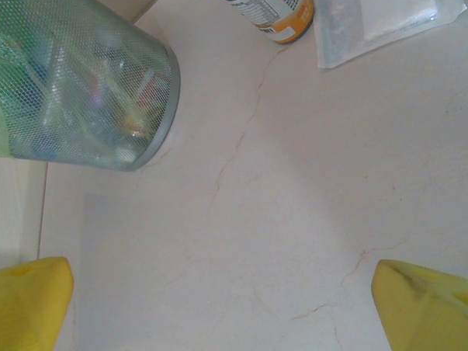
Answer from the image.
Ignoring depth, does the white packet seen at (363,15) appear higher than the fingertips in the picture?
Yes.
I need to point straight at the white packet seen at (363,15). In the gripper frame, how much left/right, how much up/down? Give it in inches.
4.7 in to the right, 2.8 in up.
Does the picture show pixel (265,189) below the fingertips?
No.
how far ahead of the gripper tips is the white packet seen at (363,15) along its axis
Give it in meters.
0.219 m.
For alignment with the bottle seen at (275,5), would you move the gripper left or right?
Right.
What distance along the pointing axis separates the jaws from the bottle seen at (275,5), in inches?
8.9 in.
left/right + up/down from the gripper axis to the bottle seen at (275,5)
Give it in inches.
1.8 in to the right, 3.1 in up.
